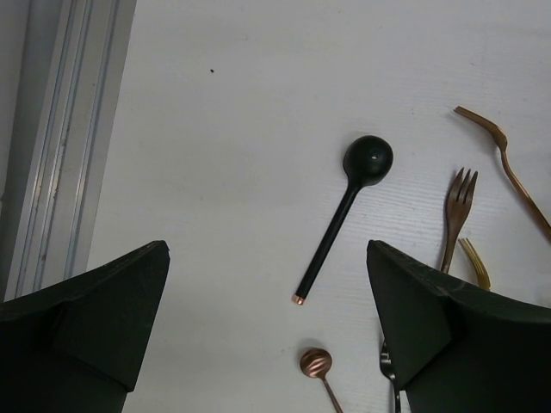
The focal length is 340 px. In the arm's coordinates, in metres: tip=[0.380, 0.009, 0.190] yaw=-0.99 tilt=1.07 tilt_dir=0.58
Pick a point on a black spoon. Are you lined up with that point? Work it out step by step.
Black spoon: at (366, 160)
Spot straight below the gripper: (273, 261)
Gap right in the picture ≈ 0.087 m
Gap up in the picture ≈ 0.091 m
Picture right, in the arm's axes = (cos(yaw), sin(yaw)) = (cos(-0.99), sin(-0.99)) = (0.549, -0.836)
Picture up, in the arm's axes = (-sin(yaw), cos(yaw)) = (0.836, 0.549)
Move = gap right × picture right + gap up × picture up = 0.087 × (0.549, -0.836) + 0.091 × (0.836, 0.549) = (0.124, -0.023) m
Goal = tip + move = (0.380, 0.009) + (0.124, -0.023) = (0.504, -0.014) m
Length of the move = √(0.124² + (-0.023)²) = 0.126 m
Lined up (within 0.02 m)? 0.126 ≥ 0.02, so no
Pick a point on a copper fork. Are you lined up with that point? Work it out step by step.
Copper fork: at (498, 137)
Spot straight below the gripper: (273, 261)
Gap right in the picture ≈ 0.222 m
Gap up in the picture ≈ 0.118 m
Picture right, in the arm's axes = (cos(yaw), sin(yaw)) = (cos(-0.99), sin(-0.99)) = (0.549, -0.836)
Picture up, in the arm's axes = (-sin(yaw), cos(yaw)) = (0.836, 0.549)
Move = gap right × picture right + gap up × picture up = 0.222 × (0.549, -0.836) + 0.118 × (0.836, 0.549) = (0.221, -0.121) m
Goal = tip + move = (0.380, 0.009) + (0.221, -0.121) = (0.601, -0.112) m
Length of the move = √(0.221² + (-0.121)²) = 0.252 m
Lined up (within 0.02 m)? 0.252 ≥ 0.02, so no
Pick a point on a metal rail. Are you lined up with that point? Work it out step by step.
Metal rail: at (60, 146)
Spot straight below the gripper: (273, 261)
Gap right in the picture ≈ -0.231 m
Gap up in the picture ≈ 0.126 m
Picture right, in the arm's axes = (cos(yaw), sin(yaw)) = (cos(-0.99), sin(-0.99)) = (0.549, -0.836)
Picture up, in the arm's axes = (-sin(yaw), cos(yaw)) = (0.836, 0.549)
Move = gap right × picture right + gap up × picture up = -0.231 × (0.549, -0.836) + 0.126 × (0.836, 0.549) = (-0.021, 0.262) m
Goal = tip + move = (0.380, 0.009) + (-0.021, 0.262) = (0.359, 0.271) m
Length of the move = √((-0.021)² + 0.262²) = 0.263 m
Lined up (within 0.02 m)? 0.263 ≥ 0.02, so no
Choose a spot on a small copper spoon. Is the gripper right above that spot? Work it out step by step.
Small copper spoon: at (314, 362)
Spot straight below the gripper: (273, 261)
Gap right in the picture ≈ 0.037 m
Gap up in the picture ≈ -0.090 m
Picture right, in the arm's axes = (cos(yaw), sin(yaw)) = (cos(-0.99), sin(-0.99)) = (0.549, -0.836)
Picture up, in the arm's axes = (-sin(yaw), cos(yaw)) = (0.836, 0.549)
Move = gap right × picture right + gap up × picture up = 0.037 × (0.549, -0.836) + (-0.090) × (0.836, 0.549) = (-0.055, -0.080) m
Goal = tip + move = (0.380, 0.009) + (-0.055, -0.080) = (0.325, -0.071) m
Length of the move = √((-0.055)² + (-0.080)²) = 0.097 m
Lined up (within 0.02 m)? 0.097 ≥ 0.02, so no
